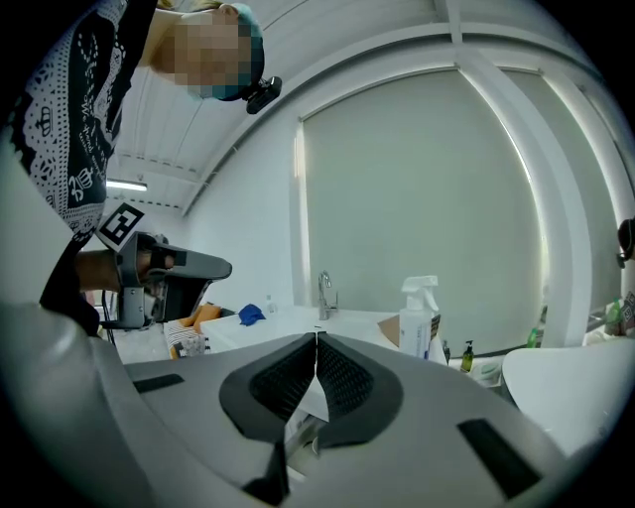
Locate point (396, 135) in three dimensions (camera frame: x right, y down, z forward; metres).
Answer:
(0.532, -0.837, 0.755)

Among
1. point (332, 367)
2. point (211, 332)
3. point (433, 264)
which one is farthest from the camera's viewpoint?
point (433, 264)

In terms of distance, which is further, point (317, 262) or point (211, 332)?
point (317, 262)

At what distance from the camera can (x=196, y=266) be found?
16.1 centimetres

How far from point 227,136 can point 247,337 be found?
2.479 metres

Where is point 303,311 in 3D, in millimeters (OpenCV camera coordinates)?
(-86, 314, 874)

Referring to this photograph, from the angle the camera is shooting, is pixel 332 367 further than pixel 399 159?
No

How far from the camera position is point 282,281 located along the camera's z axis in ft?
3.342

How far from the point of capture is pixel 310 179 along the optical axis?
3.715ft

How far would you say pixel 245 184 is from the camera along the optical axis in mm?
1410

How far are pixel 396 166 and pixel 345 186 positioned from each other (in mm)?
357

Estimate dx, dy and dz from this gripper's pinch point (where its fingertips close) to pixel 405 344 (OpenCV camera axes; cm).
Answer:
(17.3, 10.8, 12.7)

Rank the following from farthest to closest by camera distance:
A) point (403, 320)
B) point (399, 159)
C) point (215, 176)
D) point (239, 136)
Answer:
point (215, 176) → point (239, 136) → point (399, 159) → point (403, 320)

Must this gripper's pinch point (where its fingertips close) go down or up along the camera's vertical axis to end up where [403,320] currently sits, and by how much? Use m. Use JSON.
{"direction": "down", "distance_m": 0.065}

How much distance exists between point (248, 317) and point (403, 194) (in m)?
1.142

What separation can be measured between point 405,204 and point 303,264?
77.9 cm

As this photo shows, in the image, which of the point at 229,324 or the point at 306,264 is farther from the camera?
the point at 306,264

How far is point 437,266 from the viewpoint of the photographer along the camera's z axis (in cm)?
66.7

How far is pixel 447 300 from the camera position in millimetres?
627

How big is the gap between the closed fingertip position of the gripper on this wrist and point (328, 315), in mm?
692

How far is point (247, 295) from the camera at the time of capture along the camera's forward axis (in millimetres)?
1278

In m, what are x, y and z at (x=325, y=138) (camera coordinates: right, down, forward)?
(0.074, -1.033, 1.055)

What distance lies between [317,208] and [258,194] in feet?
1.999

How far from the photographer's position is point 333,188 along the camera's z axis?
100.7 centimetres

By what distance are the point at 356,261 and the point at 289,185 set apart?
0.740 metres

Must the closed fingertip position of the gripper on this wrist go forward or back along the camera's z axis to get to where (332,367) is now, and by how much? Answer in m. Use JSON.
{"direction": "back", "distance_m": 0.026}

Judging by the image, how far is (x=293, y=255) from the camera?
1001 mm
